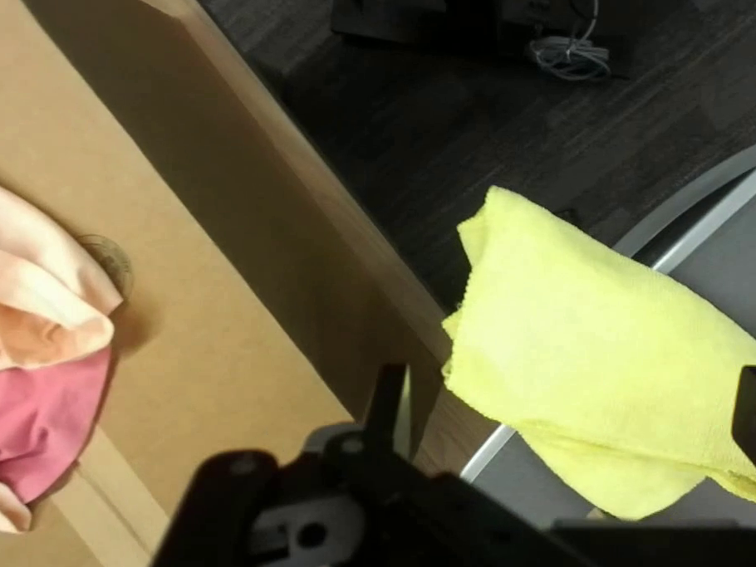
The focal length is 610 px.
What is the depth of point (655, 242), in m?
0.833
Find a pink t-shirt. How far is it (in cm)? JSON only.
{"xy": [24, 415], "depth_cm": 39.6}
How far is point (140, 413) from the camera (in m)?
0.410
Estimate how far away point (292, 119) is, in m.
0.643
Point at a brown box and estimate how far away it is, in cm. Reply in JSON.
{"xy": [192, 290], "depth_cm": 39.2}
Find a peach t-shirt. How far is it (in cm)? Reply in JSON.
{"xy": [0, 281], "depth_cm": 36.7}
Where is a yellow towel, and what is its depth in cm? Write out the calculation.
Position in the image: (607, 357)
Endpoints: (553, 471), (680, 284)
Apparent span = √((680 - 553)² + (471 - 284)²) = 226 px
Physical span ≈ 10.6 cm
Depth = focal length · physical span / apparent span = 610 · 10.6 / 226 = 28.6 cm
